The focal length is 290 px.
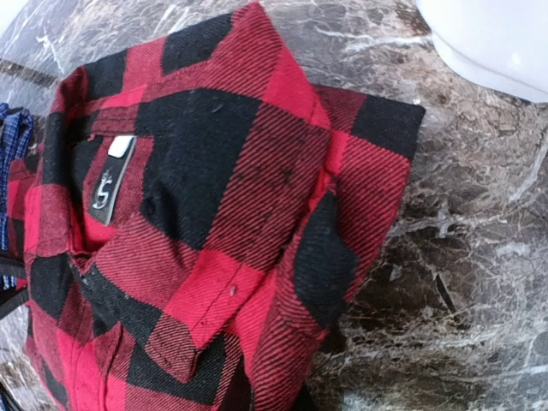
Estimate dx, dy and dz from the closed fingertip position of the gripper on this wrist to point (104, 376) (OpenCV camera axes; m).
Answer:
(-0.070, 0.022, 0.006)

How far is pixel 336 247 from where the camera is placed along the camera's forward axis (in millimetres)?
68

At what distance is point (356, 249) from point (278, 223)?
0.86 inches

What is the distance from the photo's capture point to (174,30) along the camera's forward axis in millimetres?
150

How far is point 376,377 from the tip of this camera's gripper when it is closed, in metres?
0.047

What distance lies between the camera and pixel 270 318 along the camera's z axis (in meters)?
0.076

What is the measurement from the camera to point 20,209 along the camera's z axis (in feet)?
0.510

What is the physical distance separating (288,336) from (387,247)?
52mm

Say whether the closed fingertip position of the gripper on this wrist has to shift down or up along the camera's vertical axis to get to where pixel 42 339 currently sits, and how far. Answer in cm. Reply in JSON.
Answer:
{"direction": "down", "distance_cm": 2.1}

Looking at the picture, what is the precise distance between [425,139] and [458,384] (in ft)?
0.321

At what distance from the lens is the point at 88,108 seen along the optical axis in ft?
0.425

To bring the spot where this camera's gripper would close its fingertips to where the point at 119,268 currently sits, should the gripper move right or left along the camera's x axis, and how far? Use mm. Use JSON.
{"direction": "left", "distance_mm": 49}

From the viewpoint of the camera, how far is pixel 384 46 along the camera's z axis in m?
0.103

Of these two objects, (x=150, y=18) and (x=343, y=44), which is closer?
(x=343, y=44)

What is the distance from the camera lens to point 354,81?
0.108 meters

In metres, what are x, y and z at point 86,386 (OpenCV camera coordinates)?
(-0.086, 0.086, 0.103)

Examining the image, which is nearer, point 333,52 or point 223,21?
point 223,21

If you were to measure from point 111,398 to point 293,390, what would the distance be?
8.5cm

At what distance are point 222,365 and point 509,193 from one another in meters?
0.119

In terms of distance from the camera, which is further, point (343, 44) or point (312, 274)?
point (343, 44)

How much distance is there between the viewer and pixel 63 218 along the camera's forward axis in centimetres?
11.2

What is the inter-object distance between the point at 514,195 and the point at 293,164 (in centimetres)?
8.6

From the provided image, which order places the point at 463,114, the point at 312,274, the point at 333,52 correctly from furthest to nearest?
the point at 333,52, the point at 463,114, the point at 312,274

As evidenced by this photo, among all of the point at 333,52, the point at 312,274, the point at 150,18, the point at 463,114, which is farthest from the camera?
the point at 150,18

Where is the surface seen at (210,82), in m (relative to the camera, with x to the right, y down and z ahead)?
(-0.014, -0.031, 0.069)

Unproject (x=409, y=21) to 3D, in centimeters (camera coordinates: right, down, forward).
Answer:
(6.2, -7.9, 9.9)

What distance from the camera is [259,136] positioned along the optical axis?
0.071 meters
